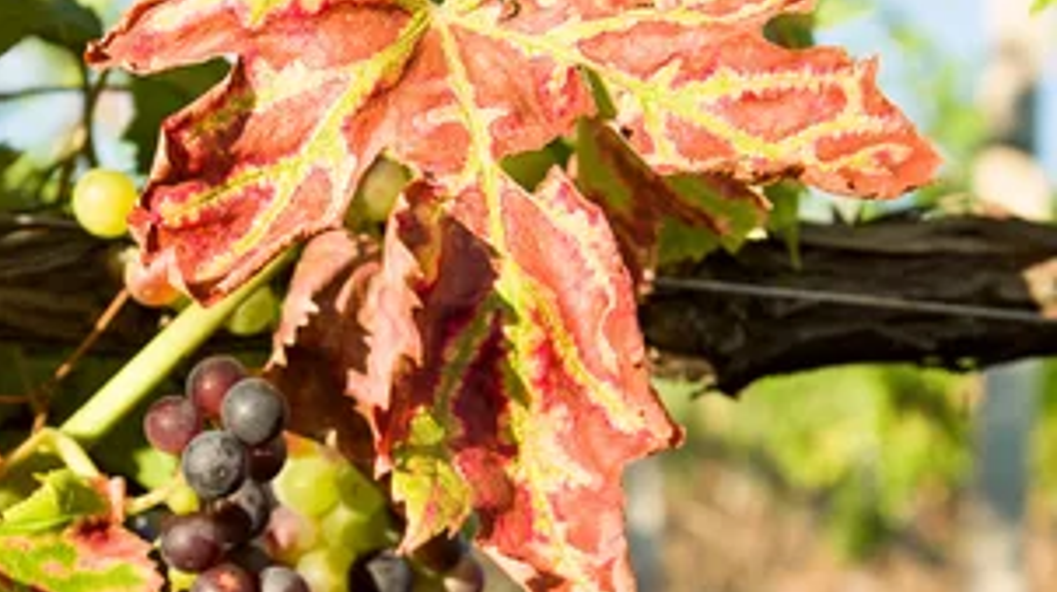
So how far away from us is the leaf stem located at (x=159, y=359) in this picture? 698 mm
